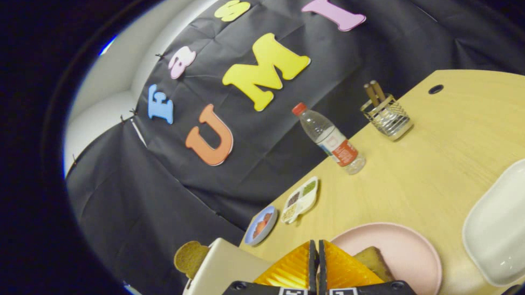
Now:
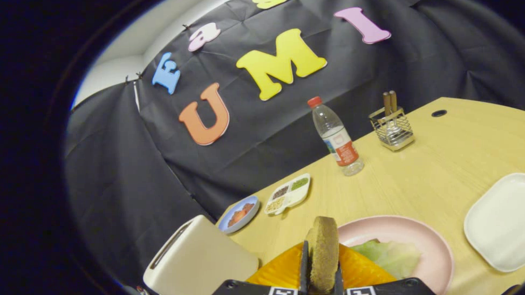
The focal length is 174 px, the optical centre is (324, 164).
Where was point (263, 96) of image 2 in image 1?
[257, 107]
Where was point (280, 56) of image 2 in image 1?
[262, 64]
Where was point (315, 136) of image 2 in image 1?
hidden
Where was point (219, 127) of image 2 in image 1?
[225, 145]
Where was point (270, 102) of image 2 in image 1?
[266, 111]
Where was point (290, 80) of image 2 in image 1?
[279, 85]
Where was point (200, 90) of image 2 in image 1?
[197, 114]
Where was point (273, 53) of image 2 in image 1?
[255, 63]
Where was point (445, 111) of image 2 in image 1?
[442, 86]
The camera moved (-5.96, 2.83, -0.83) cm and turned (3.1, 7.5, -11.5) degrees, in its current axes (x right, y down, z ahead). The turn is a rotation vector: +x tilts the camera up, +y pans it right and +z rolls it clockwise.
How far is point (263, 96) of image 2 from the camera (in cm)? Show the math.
Match in image 1: (257, 107)
Lens distortion: too large to triangulate
Depth by eye ~ 73.3 cm
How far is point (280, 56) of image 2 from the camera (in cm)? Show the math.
Match in image 1: (262, 64)
Lens distortion: too large to triangulate
Depth by eye ~ 65.8 cm
